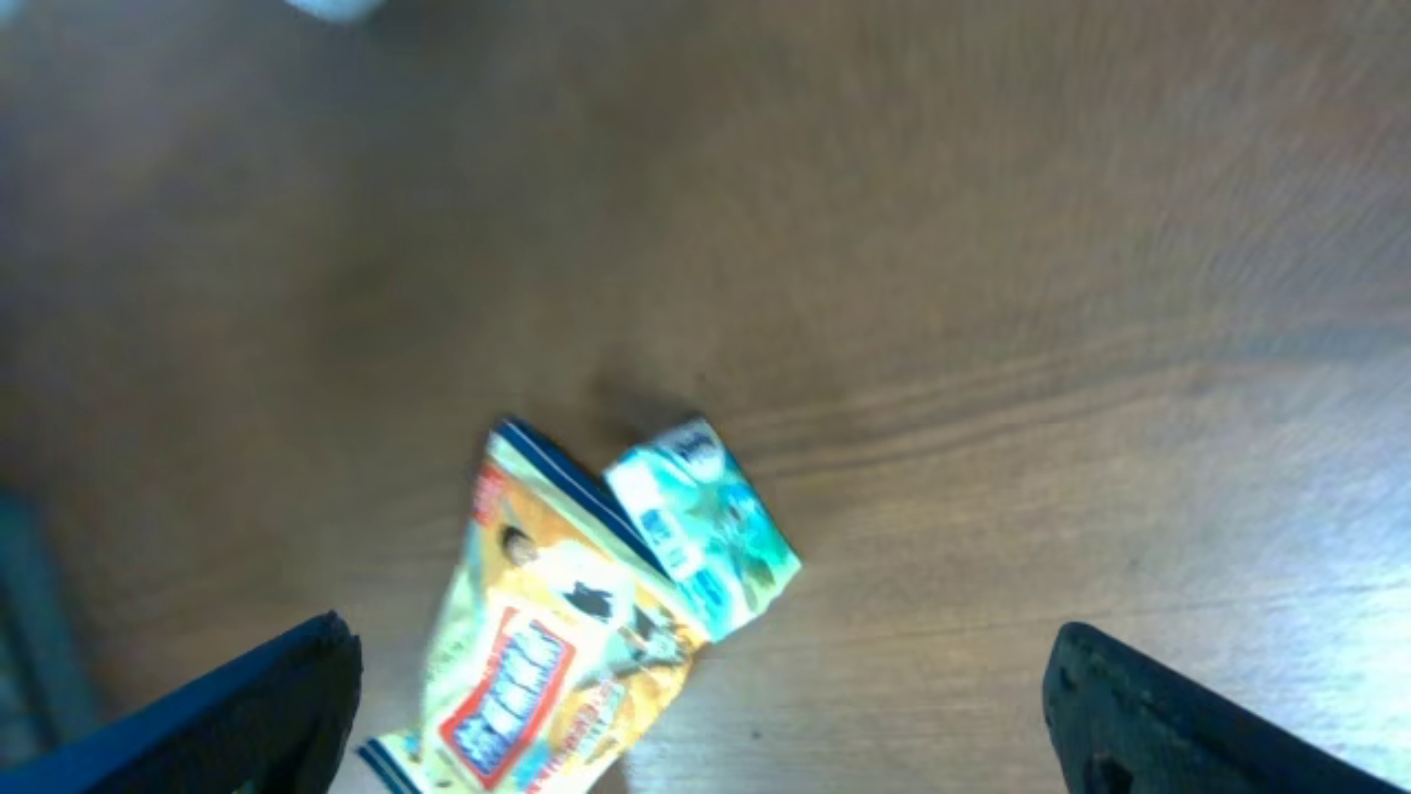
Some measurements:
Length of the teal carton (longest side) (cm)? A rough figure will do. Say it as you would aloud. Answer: Eight centimetres.
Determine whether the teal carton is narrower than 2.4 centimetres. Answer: No.
